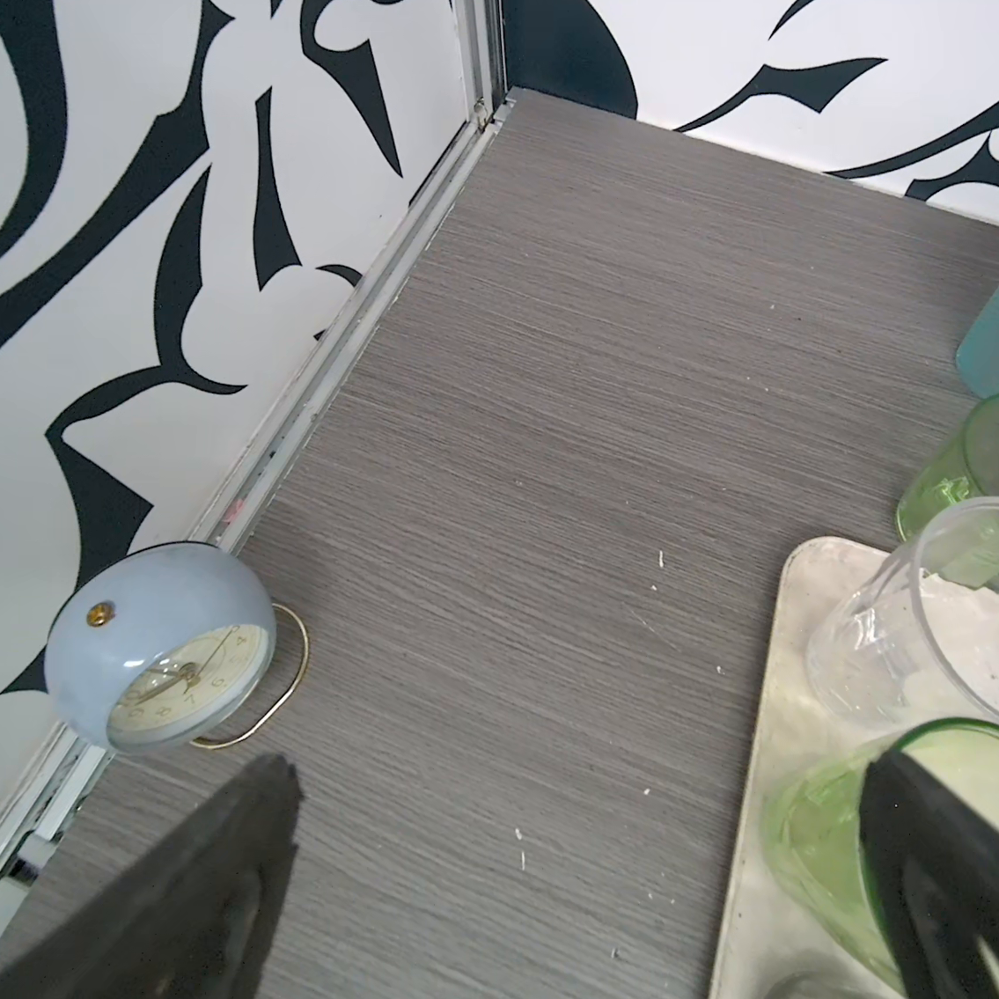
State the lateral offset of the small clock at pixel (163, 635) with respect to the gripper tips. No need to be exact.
From here, 17 centimetres left.
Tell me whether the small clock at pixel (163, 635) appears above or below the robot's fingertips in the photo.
In the photo, the small clock at pixel (163, 635) is above the robot's fingertips.
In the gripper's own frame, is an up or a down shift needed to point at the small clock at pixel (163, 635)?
It's down in the gripper's frame.
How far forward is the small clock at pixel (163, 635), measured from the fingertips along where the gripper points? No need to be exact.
13 centimetres.
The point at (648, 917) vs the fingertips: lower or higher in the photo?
In the photo, the point at (648, 917) appears lower than the fingertips.
